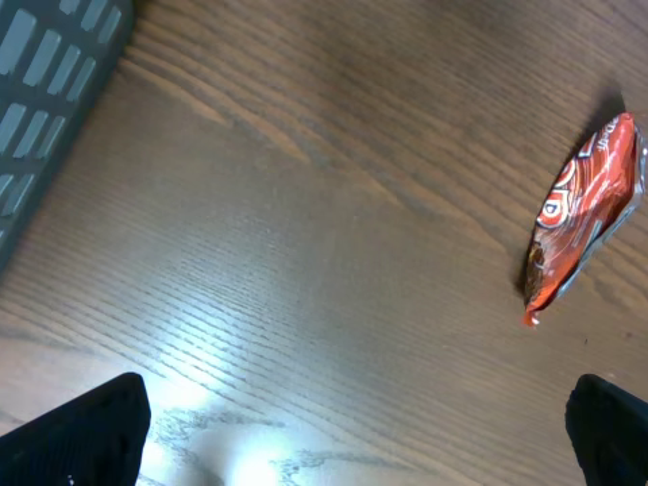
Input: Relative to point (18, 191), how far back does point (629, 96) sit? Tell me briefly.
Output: Just about 61 millimetres.
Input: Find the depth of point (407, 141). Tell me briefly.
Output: Roughly 315 millimetres.
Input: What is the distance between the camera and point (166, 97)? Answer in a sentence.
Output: The depth is 306 millimetres.
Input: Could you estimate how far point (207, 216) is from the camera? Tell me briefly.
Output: Depth: 314 millimetres.
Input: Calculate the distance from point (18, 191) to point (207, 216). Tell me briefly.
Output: 107 millimetres or so.
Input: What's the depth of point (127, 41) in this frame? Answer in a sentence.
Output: It's roughly 301 millimetres from the lens.
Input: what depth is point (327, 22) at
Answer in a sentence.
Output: Its depth is about 305 millimetres.
